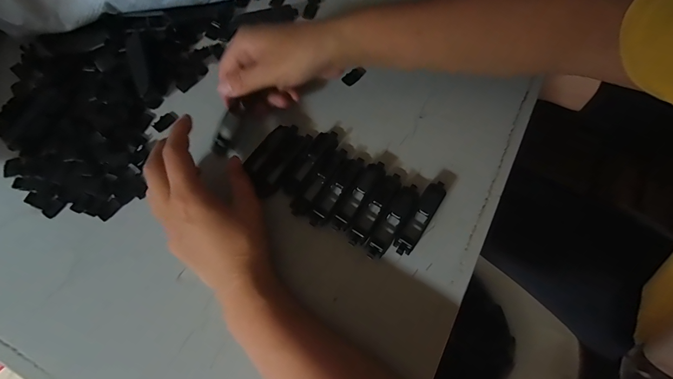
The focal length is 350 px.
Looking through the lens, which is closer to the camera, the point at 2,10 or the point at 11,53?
the point at 2,10

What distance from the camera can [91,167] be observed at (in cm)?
32.0

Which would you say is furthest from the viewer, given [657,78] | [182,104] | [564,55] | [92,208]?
[182,104]

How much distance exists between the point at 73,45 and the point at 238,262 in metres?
0.315

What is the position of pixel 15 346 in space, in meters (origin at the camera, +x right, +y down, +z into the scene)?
(-0.253, 0.124, 0.273)

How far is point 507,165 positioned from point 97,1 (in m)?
0.426

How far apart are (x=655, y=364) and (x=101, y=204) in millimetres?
449

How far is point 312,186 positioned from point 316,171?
0.014 m

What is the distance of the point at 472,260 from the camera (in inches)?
11.46

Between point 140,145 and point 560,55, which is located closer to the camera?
point 560,55

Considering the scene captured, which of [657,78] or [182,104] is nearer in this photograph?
[657,78]

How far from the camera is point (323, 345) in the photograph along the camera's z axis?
23.4cm

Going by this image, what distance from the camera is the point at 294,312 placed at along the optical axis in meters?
0.242

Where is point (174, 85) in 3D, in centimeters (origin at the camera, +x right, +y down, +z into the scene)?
(-16.7, -10.7, 35.6)

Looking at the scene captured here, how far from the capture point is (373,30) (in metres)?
0.264

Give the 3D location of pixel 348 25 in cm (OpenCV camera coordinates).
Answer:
(0.9, -12.4, 26.2)

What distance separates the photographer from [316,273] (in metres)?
0.287

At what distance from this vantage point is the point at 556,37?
25.3cm

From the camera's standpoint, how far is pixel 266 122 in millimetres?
334

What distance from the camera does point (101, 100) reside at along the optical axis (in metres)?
0.341

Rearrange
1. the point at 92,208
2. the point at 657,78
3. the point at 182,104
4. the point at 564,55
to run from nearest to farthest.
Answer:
the point at 657,78 < the point at 564,55 < the point at 92,208 < the point at 182,104

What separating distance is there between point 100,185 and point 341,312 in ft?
0.804

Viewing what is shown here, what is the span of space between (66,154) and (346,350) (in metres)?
0.310
